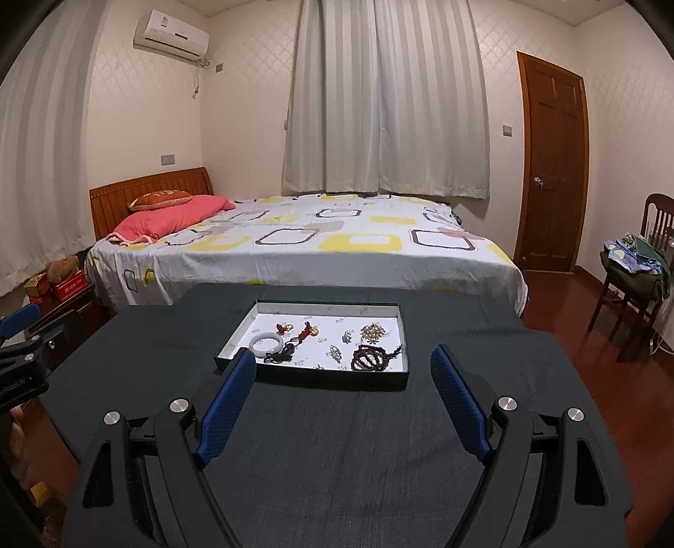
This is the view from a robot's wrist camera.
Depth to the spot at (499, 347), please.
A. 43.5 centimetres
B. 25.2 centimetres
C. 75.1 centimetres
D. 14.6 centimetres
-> A
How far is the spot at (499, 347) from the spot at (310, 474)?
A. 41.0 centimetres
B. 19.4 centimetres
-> A
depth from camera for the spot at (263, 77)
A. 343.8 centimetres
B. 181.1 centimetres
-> B
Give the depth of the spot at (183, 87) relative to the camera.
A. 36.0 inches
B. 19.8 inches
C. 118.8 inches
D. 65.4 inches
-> D
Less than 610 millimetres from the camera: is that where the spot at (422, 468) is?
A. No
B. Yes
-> B
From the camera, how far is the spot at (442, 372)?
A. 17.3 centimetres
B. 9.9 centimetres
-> B
